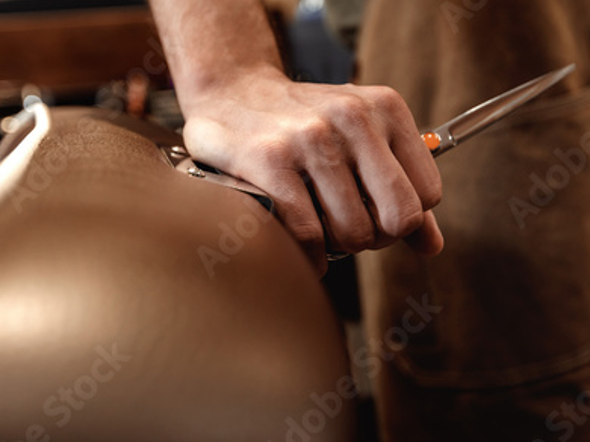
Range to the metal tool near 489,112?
44.1 cm
